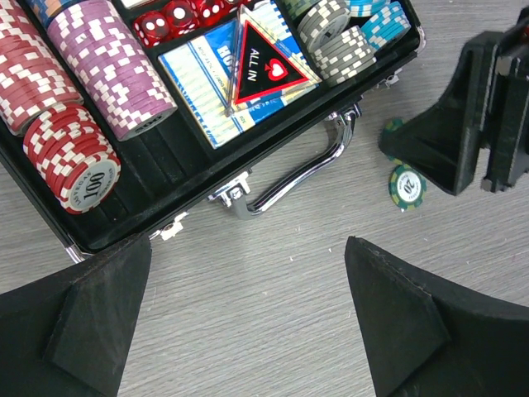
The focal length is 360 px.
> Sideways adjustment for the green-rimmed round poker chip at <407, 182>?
Right 5.4 inches
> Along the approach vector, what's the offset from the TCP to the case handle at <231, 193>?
Around 2.6 inches
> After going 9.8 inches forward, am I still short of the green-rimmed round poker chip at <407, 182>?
No
